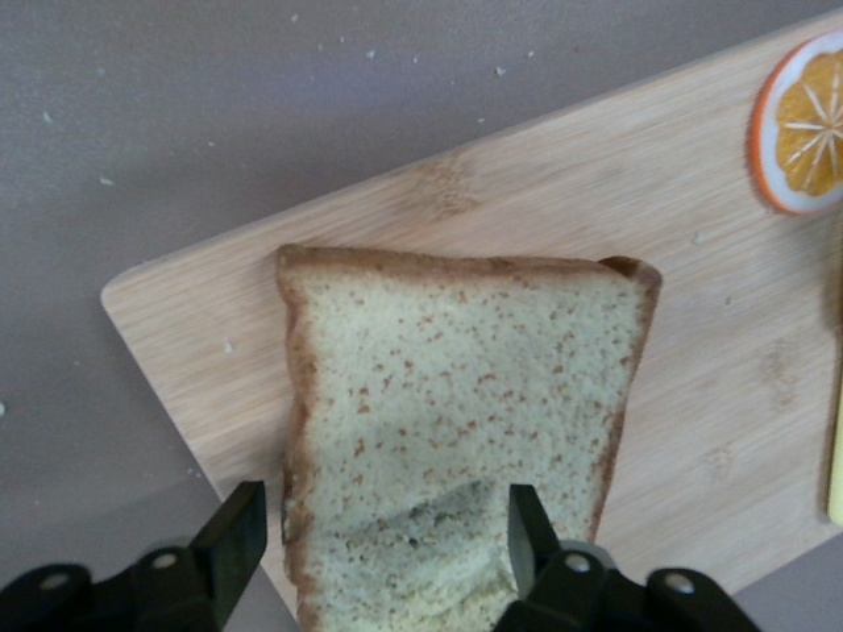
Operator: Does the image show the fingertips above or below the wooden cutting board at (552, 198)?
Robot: Below
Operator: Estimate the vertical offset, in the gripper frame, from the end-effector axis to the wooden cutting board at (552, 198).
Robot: Up 9.7 cm
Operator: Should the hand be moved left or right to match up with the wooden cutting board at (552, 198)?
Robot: Right
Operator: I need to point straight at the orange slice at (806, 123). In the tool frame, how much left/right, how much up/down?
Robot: Right 14.0 cm / up 12.4 cm
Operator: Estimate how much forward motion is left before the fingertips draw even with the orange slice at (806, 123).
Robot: Approximately 2.0 cm
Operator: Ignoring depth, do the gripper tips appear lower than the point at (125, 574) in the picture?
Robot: No
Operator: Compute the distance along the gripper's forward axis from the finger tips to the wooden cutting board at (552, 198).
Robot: Approximately 0.6 cm
